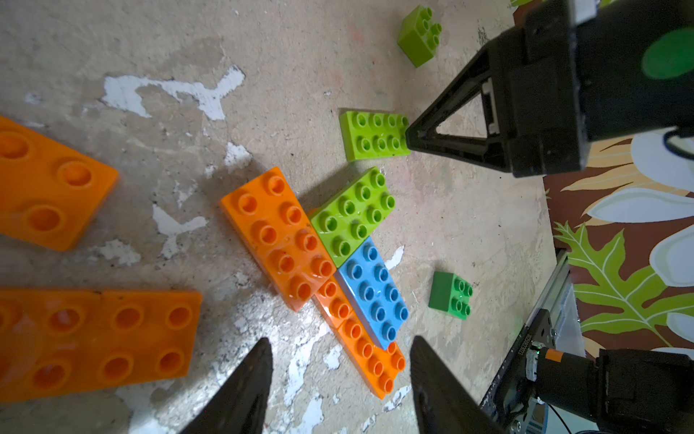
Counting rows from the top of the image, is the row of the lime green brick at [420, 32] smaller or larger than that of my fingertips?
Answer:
The row number is smaller for the lime green brick at [420, 32].
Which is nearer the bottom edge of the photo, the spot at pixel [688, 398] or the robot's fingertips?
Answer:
The spot at pixel [688, 398] is closer to the bottom edge than the robot's fingertips.
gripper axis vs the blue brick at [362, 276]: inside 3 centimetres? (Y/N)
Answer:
Y
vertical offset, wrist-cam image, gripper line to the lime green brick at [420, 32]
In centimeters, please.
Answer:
In gripper coordinates, the vertical delta from the gripper's pointing axis to the lime green brick at [420, 32] is 12 centimetres up.
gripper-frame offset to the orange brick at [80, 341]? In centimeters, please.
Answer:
The fingertips will meet the orange brick at [80, 341] after a gripper-frame move of 9 centimetres to the left, 1 centimetre up and 1 centimetre back.
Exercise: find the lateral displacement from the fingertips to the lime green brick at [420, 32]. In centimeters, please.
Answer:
The lateral move that lines the hand up with the lime green brick at [420, 32] is 7 centimetres to the right.
